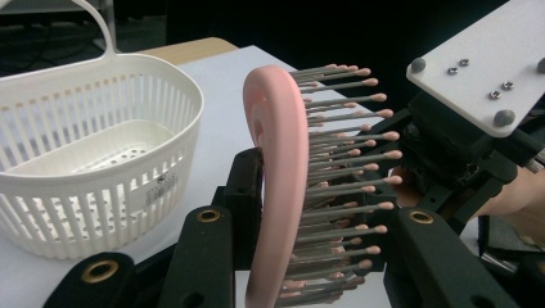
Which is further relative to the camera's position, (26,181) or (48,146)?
(48,146)

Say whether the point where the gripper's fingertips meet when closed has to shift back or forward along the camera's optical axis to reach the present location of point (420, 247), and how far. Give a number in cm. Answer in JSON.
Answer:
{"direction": "back", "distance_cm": 5.2}

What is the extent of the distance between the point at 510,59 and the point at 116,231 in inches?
10.18

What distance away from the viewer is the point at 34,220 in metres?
0.166

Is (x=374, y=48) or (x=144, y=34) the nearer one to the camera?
(x=374, y=48)

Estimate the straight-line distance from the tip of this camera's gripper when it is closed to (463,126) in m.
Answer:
0.105

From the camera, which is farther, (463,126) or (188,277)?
(463,126)

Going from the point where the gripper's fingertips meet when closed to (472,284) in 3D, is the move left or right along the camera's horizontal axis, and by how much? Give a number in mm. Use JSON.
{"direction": "right", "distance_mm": 28}

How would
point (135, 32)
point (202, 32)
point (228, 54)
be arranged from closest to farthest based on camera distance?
point (228, 54), point (202, 32), point (135, 32)

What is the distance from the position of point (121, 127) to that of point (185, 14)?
1.458m

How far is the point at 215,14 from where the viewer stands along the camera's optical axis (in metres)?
1.532

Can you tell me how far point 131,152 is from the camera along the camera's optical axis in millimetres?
292

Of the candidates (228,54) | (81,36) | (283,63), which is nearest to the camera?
(228,54)

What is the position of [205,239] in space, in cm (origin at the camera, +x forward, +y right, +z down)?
(6.3, -1.5, 1.9)

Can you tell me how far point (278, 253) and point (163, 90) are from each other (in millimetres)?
246

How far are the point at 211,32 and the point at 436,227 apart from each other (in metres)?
1.723

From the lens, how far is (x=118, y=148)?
0.933ft

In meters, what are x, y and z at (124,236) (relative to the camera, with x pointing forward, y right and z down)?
(0.213, -0.114, 0.064)

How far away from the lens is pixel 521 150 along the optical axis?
0.490ft

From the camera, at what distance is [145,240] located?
0.767 feet

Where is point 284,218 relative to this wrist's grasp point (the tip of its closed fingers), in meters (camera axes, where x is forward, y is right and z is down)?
(-0.052, -0.007, 0.007)

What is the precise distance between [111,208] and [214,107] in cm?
24.2

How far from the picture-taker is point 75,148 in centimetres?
24.7

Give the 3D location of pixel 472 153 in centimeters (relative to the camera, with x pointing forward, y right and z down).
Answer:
(15.0, 10.8, 0.0)

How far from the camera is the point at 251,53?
1.899 feet

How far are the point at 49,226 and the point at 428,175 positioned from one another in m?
0.243

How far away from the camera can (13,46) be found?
1474 millimetres
